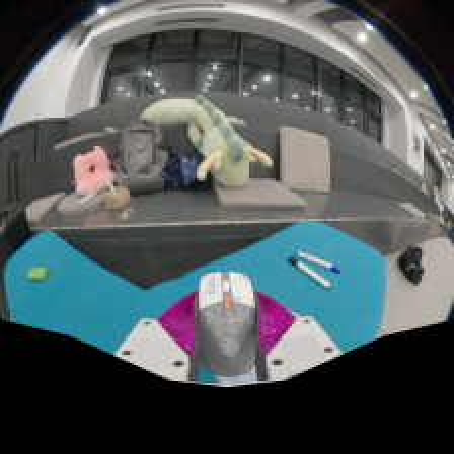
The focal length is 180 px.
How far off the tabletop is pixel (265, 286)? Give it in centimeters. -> It's 0.0 centimeters up.
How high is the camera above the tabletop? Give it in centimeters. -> The camera is at 29.6 centimeters.
